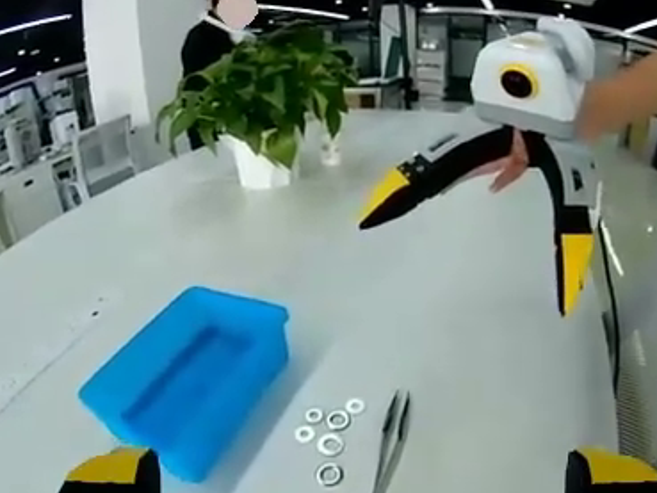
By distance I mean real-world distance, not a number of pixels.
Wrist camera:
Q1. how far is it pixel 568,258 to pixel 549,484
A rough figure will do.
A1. 16 centimetres.

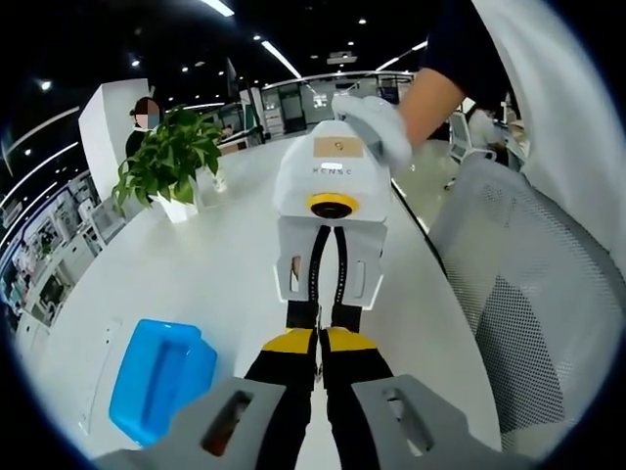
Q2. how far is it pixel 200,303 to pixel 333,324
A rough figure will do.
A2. 24 centimetres.

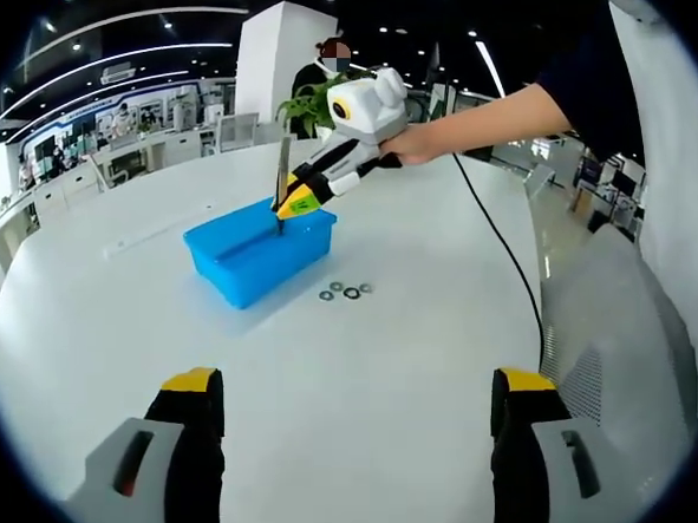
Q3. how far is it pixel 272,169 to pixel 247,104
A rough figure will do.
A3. 304 centimetres.

